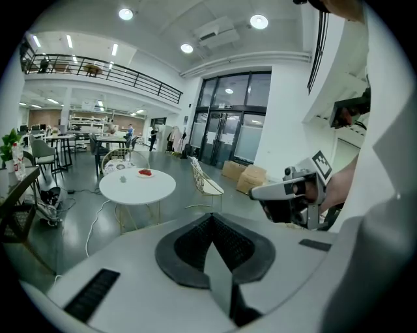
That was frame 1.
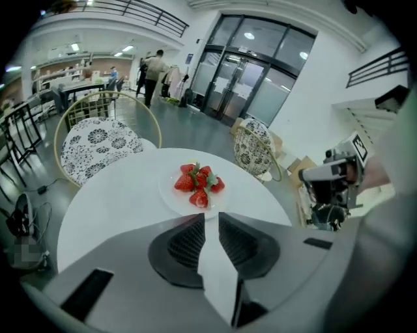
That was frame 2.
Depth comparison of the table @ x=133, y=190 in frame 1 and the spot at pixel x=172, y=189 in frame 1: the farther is the spot at pixel x=172, y=189 in frame 1.
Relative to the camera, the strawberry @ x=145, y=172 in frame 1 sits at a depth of 0.67 m.
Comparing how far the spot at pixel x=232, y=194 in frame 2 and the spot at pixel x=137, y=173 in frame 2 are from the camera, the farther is the spot at pixel x=232, y=194 in frame 2.
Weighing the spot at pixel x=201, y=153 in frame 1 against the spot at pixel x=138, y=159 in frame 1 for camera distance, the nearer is the spot at pixel x=138, y=159 in frame 1.
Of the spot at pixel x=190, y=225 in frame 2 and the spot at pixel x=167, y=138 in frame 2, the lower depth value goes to the spot at pixel x=190, y=225 in frame 2.
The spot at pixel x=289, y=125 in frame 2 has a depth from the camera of 2.18 m.
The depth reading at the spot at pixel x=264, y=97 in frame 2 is 2.50 m.
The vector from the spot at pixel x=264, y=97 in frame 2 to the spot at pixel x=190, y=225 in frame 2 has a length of 3.71 m.
